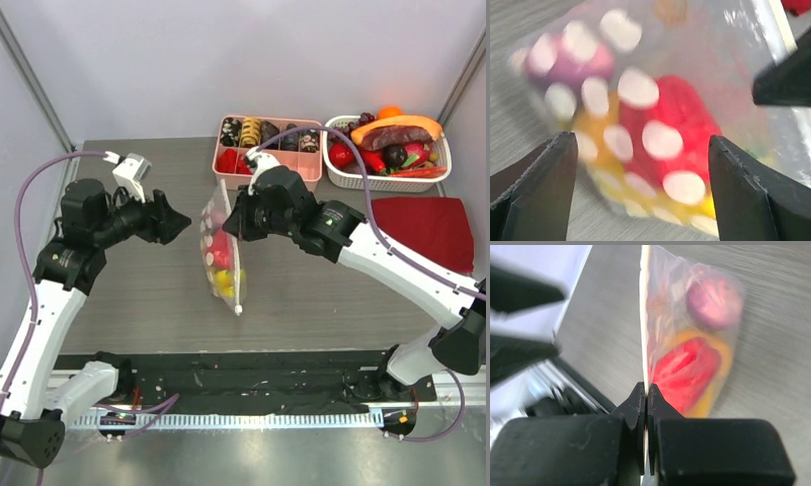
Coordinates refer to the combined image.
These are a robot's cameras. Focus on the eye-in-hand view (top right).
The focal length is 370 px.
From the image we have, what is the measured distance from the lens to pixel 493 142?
16.04 inches

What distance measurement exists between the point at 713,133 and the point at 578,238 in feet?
0.78

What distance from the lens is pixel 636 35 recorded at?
0.777ft

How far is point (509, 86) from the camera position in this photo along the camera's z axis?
43.0 cm

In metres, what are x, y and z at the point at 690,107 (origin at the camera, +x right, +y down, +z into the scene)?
(0.026, -0.009, 0.244)

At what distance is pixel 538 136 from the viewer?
0.42 metres

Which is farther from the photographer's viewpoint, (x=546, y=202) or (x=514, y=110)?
(x=514, y=110)

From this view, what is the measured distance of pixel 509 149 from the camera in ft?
1.35

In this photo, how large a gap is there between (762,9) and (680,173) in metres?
0.13

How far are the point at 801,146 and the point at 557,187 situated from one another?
15.8cm

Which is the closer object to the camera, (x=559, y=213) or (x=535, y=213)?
(x=535, y=213)

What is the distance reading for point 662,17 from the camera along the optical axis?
0.710ft

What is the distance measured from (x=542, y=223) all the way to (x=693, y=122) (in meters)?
0.16

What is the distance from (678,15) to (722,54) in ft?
0.11

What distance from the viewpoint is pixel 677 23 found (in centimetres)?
21.2

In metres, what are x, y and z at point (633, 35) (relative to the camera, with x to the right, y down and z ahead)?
(-0.011, -0.056, 0.238)

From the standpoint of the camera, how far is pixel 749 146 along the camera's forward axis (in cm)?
23.9

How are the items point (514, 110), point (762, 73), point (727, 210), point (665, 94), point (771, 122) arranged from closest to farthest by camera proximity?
point (727, 210), point (762, 73), point (771, 122), point (665, 94), point (514, 110)

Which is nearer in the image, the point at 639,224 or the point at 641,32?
the point at 641,32

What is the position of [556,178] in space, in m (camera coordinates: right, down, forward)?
(-0.029, 0.018, 0.116)

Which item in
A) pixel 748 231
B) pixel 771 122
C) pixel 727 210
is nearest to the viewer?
pixel 748 231

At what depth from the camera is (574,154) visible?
5.76 inches
